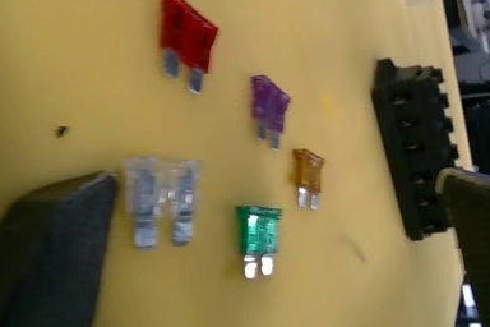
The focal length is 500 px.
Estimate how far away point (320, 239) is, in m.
0.18
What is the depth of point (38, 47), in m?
0.09
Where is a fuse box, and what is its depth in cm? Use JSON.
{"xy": [412, 148], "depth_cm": 27.3}
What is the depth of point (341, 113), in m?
0.23
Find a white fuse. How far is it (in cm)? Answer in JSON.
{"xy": [160, 202], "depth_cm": 11.0}
